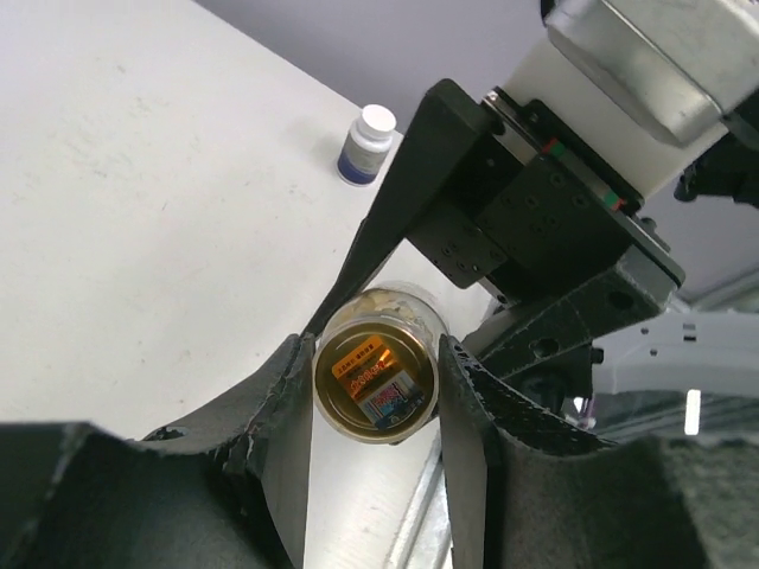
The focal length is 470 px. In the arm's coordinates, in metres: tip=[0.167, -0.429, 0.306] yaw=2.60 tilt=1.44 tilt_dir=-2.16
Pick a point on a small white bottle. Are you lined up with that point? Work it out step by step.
Small white bottle: pixel (368, 145)
Going straight down, the gripper lands at: (380, 345)
Error right in the image ~ 0.055 m, ignoring height (the point only appears left of the landing spot because of the viewpoint)
Error up in the image ~ 0.332 m
Image right, in the arm's axes = (cos(yaw), sin(yaw)) = (cos(2.60), sin(2.60)) = (-0.857, 0.516)
Image up, in the arm's axes = (-sin(yaw), cos(yaw)) = (-0.516, -0.857)
Move = error right * image right + error up * image up = 0.055 * (-0.857, 0.516) + 0.332 * (-0.516, -0.857) = (-0.218, -0.256) m
Target = tip + move = (0.167, -0.429) + (-0.218, -0.256) = (-0.051, -0.685) m
Distance to move = sqrt((-0.218)**2 + (-0.256)**2) = 0.336 m
Lined up (within 0.02 m)? 0.336 >= 0.02, so no
